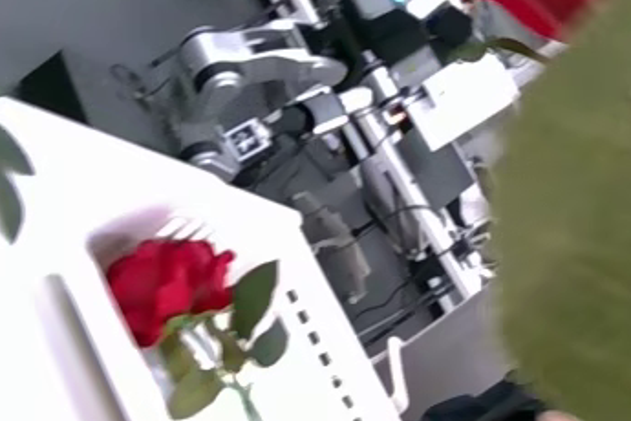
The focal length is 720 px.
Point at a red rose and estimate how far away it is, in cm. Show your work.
Location: (154, 282)
Endpoints: (156, 240), (192, 312)
Span in the image = sqrt((192 - 156)^2 + (312 - 240)^2) = 80 px
Physical span: about 6.5 cm
Depth = focal length * physical span / span in the image = 720 * 6.5 / 80 = 58.5 cm
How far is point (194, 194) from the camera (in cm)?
58.8
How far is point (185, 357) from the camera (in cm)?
58.7
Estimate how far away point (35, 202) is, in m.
0.573
